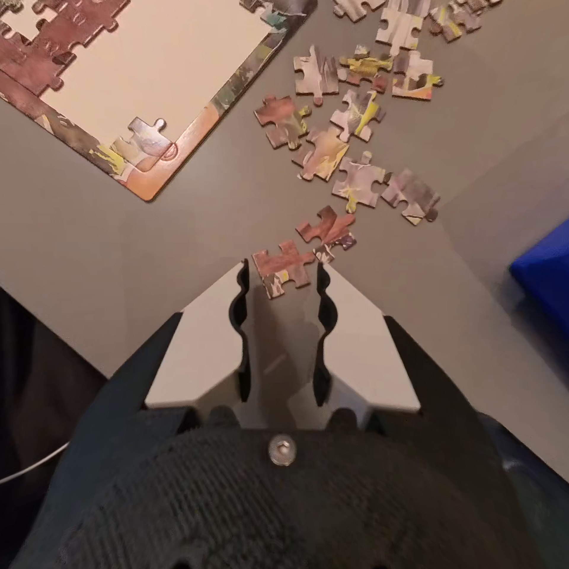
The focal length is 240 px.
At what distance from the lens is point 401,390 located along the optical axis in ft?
0.21

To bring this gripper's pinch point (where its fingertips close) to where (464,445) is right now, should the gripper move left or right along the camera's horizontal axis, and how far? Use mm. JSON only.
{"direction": "right", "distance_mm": 41}

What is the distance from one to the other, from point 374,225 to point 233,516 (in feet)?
0.57

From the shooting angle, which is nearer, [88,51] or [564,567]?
[564,567]

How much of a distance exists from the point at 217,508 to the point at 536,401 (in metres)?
0.23

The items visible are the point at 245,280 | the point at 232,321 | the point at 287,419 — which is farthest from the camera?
the point at 287,419

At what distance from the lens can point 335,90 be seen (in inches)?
7.33

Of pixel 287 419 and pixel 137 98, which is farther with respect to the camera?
pixel 137 98

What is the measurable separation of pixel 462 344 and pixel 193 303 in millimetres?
179

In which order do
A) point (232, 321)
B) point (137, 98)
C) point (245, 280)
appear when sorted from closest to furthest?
point (232, 321) < point (245, 280) < point (137, 98)

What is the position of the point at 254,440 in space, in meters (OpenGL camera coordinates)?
(-0.006, -0.033, -0.051)

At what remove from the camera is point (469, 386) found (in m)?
0.16

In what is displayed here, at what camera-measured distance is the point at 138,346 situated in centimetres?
15.9

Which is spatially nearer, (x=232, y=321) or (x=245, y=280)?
(x=232, y=321)

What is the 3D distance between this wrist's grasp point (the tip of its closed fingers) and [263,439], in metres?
0.11

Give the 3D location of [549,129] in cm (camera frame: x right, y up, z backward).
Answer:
(21.0, 12.3, -18.9)

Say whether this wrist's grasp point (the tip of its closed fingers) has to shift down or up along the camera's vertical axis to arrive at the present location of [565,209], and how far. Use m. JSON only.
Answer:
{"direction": "up", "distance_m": 0.043}

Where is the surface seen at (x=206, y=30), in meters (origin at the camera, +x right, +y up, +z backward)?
(-0.061, 0.200, -0.188)

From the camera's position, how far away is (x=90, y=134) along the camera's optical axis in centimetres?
17.4

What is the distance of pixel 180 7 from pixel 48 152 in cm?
15.3

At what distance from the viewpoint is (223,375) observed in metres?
0.07

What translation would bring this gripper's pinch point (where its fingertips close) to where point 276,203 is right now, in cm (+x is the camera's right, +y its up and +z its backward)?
(-0.6, 4.5, -2.2)

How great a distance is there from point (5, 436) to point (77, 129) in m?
0.24

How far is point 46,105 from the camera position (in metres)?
0.17

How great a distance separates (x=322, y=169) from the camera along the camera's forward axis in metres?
0.18

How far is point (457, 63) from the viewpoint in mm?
194

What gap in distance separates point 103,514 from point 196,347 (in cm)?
4.2
